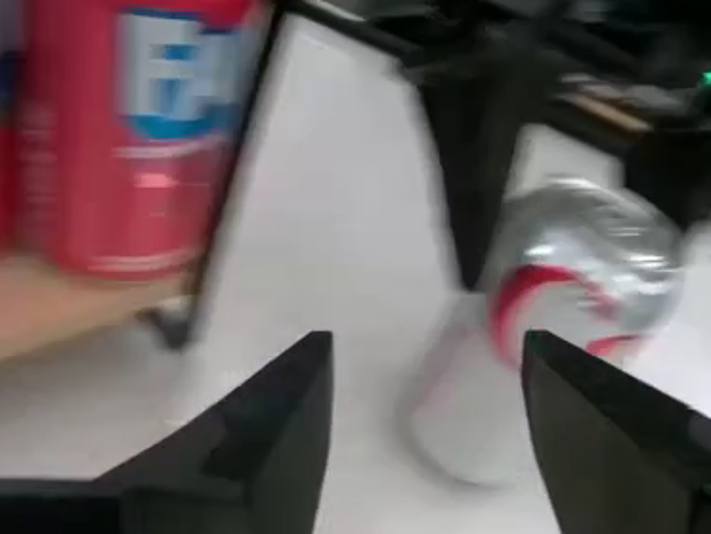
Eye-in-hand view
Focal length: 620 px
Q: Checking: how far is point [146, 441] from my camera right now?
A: 9.1 inches
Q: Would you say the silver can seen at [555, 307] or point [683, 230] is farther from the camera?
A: point [683, 230]
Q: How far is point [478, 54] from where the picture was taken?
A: 6.6 inches
